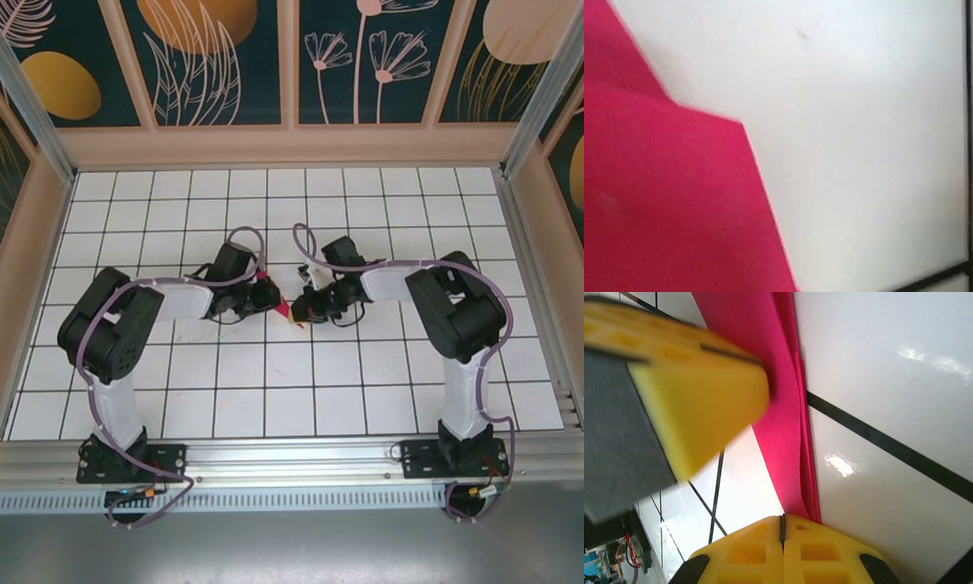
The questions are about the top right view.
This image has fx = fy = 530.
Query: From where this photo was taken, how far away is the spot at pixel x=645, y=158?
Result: 7.6 centimetres
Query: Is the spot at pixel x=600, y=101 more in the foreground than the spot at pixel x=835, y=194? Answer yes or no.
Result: yes
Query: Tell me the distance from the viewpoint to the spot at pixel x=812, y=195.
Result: 10.2 centimetres
